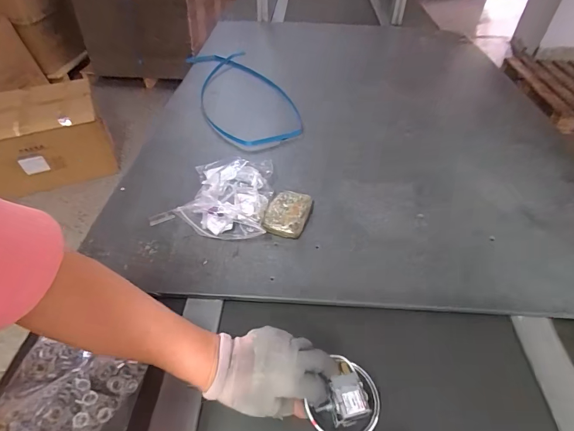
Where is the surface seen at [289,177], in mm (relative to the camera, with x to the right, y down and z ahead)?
(6, -89, 801)

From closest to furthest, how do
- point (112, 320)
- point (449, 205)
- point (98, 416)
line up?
point (112, 320) → point (98, 416) → point (449, 205)

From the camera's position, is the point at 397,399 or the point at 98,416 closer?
the point at 98,416

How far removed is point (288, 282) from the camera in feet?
1.573

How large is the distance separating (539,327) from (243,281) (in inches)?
15.73

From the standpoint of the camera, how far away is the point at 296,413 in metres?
0.365

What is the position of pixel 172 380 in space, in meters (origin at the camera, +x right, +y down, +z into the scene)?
(-0.130, 0.188, 0.390)

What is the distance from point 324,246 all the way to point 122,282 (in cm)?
29.2

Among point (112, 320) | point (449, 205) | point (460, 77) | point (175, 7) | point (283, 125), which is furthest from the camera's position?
point (460, 77)

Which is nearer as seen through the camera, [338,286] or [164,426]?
[164,426]

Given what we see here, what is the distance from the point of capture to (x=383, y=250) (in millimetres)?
533

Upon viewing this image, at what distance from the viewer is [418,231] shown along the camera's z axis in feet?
1.842

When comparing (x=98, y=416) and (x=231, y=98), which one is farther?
(x=231, y=98)

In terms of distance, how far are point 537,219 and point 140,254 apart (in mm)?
650

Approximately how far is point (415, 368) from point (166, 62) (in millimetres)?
632

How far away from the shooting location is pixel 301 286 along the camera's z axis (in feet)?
1.562

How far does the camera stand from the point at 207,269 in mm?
492

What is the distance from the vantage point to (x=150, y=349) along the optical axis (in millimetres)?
314

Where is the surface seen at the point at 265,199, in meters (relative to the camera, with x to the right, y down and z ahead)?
(-0.035, -0.026, 0.566)

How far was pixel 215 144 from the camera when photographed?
0.716 metres

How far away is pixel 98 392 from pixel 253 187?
0.351 metres

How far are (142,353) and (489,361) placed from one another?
45.1cm

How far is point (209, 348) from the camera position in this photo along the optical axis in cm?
33.2
